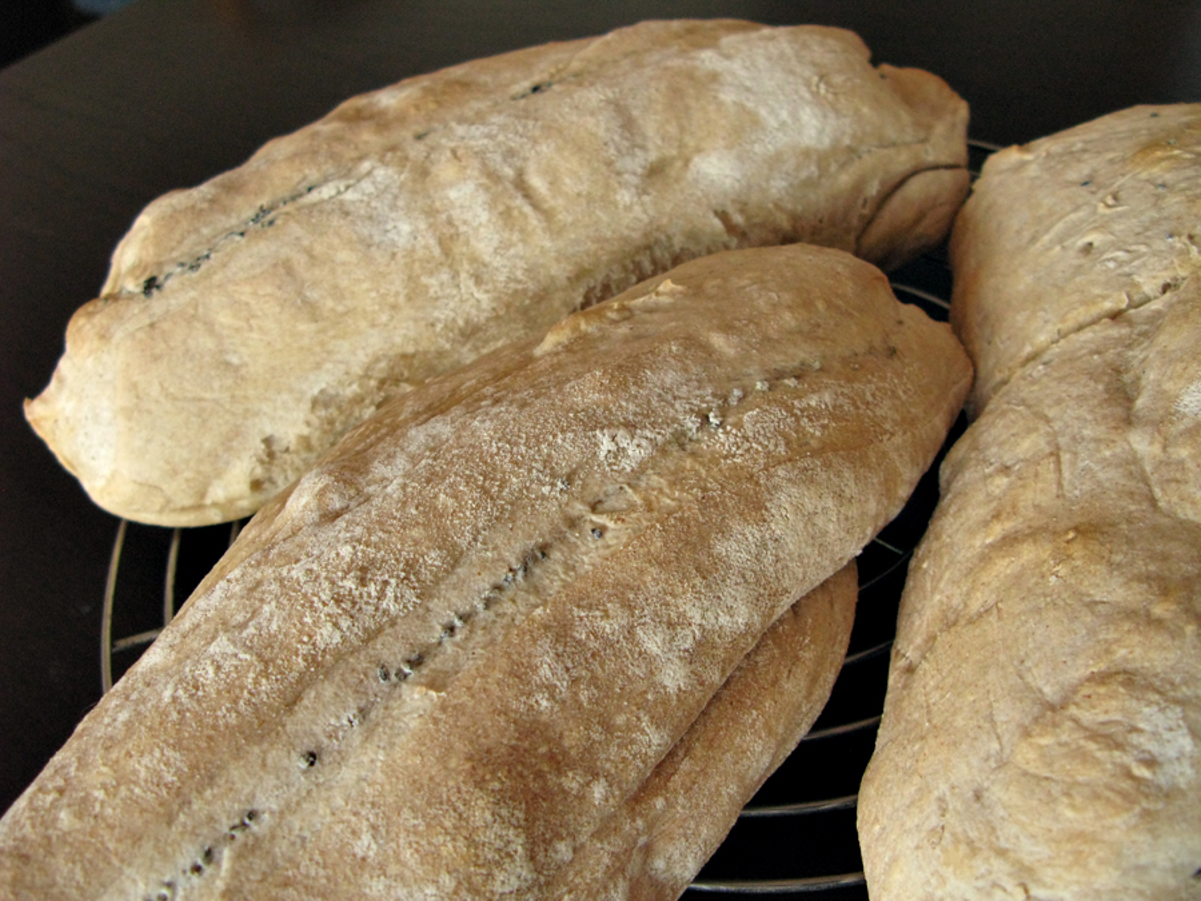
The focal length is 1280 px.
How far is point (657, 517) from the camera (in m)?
0.254
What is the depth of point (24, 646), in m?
0.319
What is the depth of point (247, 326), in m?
0.299
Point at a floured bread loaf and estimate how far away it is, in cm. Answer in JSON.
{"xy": [474, 242], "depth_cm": 30.9}
